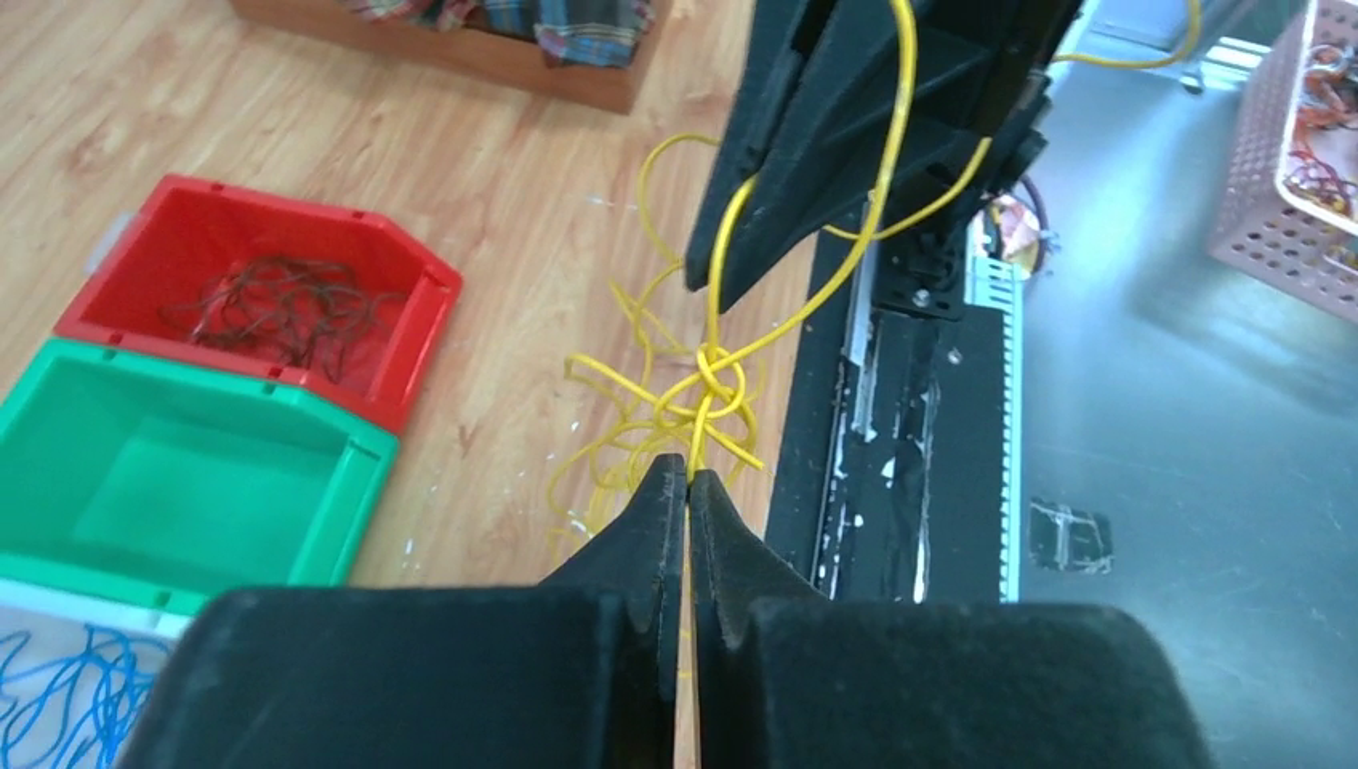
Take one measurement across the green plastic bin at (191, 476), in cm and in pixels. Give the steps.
Physical span ≈ 12.3 cm
Opposite edges: (160, 608), (210, 371)
Span in the image = √((210 − 160)² + (608 − 371)²) = 242 px
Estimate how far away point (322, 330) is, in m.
0.466
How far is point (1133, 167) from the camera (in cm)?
61.8
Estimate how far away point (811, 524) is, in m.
0.454
